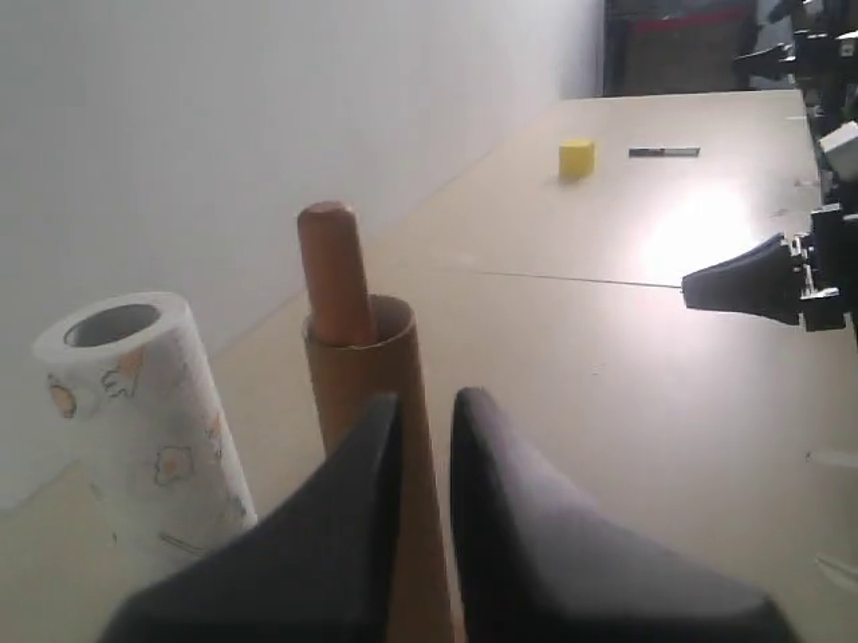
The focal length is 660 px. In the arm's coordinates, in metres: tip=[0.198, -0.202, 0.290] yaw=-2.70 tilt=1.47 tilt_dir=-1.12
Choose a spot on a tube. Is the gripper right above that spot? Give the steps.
Tube: pixel (369, 361)
Going straight down, the gripper lands: below the image
Error right in the image: about -0.031 m
Error up in the image: about 0.135 m
Image right, in the arm's axes = (cos(yaw), sin(yaw)) = (cos(-2.70), sin(-2.70)) = (-0.904, -0.427)
Image up, in the arm's axes = (-sin(yaw), cos(yaw)) = (0.427, -0.904)
Move = error right * image right + error up * image up = -0.031 * (-0.904, -0.427) + 0.135 * (0.427, -0.904) = (0.086, -0.109) m
New position = tip + move = (0.198, -0.202) + (0.086, -0.109) = (0.284, -0.311) m
Distance to move = sqrt(0.086^2 + (-0.109)^2) = 0.139 m
Lined up (within 0.02 m)? 0.139 >= 0.02, so no
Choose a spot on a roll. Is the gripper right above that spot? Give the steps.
Roll: pixel (141, 415)
Going straight down, the gripper lands: below the image
Error right in the image: about -0.162 m
Error up in the image: about 0.188 m
Image right, in the arm's axes = (cos(yaw), sin(yaw)) = (cos(-2.70), sin(-2.70)) = (-0.904, -0.427)
Image up, in the arm's axes = (-sin(yaw), cos(yaw)) = (0.427, -0.904)
Move = error right * image right + error up * image up = -0.162 * (-0.904, -0.427) + 0.188 * (0.427, -0.904) = (0.227, -0.101) m
New position = tip + move = (0.198, -0.202) + (0.227, -0.101) = (0.425, -0.303) m
Distance to move = sqrt(0.227^2 + (-0.101)^2) = 0.248 m
Lined up (within 0.02 m)? 0.248 >= 0.02, so no
